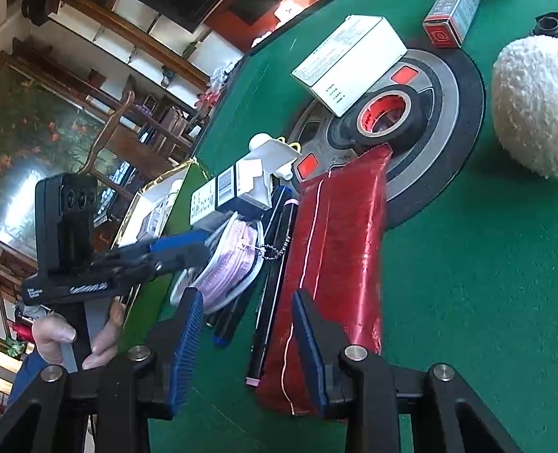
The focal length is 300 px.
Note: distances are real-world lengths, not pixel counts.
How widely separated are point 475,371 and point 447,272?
0.175 ft

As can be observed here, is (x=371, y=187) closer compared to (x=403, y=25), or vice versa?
(x=371, y=187)

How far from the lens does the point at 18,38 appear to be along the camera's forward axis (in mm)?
2048

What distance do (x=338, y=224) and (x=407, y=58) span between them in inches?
7.23

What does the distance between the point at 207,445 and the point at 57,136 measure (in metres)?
3.479

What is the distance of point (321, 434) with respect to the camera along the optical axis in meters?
0.138

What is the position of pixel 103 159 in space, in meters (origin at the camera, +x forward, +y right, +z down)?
(2.884, -1.934, -0.741)

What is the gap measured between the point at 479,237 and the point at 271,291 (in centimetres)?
14.4

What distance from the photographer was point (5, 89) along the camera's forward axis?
6.663 feet

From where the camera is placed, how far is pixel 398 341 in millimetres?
139

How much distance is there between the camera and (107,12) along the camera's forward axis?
2.008 meters

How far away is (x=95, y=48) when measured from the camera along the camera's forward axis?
2.411 metres

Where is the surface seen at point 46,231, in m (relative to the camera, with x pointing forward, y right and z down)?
(0.182, -0.178, 0.005)

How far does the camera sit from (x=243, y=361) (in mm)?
212

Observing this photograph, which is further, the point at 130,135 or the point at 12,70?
the point at 12,70

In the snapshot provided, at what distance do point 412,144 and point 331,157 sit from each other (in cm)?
7.9

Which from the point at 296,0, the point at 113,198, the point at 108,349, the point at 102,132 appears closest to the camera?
the point at 108,349

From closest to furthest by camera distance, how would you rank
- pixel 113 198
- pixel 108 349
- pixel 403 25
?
pixel 108 349 → pixel 403 25 → pixel 113 198

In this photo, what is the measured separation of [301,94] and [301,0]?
2.088m

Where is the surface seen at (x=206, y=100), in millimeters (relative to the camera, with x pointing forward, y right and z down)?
(2566, -650, -1164)

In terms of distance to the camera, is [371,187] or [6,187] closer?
[371,187]

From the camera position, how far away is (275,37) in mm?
596

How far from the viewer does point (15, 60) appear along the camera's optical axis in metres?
2.077
